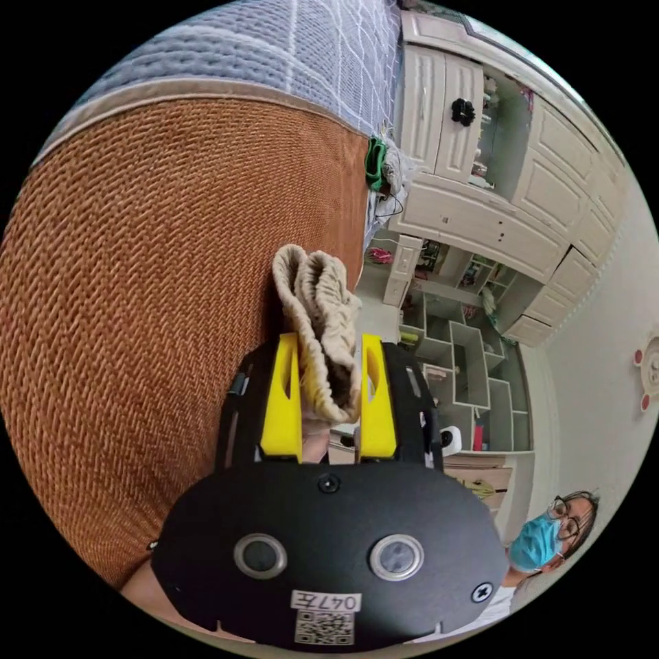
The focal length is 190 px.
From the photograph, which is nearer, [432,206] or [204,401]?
[204,401]

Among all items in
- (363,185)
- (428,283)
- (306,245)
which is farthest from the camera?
(428,283)

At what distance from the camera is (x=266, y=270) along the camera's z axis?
24.8 centimetres

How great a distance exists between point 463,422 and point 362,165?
3.433 m

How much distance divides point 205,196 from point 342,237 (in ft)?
2.081

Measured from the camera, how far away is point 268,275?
10.09 inches

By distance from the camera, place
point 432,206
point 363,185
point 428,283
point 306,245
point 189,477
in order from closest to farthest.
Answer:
point 189,477 → point 306,245 → point 363,185 → point 432,206 → point 428,283

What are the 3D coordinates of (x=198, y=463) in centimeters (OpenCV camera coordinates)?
(-14.1, 13.6, 14.8)

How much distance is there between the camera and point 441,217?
1.872 m

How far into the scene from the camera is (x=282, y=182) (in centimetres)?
21.6

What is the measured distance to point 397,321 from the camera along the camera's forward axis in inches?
124.28

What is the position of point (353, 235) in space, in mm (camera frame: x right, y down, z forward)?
(113, -503, 895)

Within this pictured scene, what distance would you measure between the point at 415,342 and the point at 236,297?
11.097 ft

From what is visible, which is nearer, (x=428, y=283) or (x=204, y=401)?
(x=204, y=401)

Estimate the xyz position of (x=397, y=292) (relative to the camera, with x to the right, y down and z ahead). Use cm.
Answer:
(109.7, -70.0, 304.2)

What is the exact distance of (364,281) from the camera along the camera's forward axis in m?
3.510

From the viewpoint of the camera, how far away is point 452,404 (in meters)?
2.519

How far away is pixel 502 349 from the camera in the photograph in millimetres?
2904

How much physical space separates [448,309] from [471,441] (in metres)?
2.545

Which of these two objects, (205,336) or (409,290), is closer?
(205,336)

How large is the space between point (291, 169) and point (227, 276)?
7.86 inches

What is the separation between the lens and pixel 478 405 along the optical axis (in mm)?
2608

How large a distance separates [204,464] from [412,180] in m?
2.604
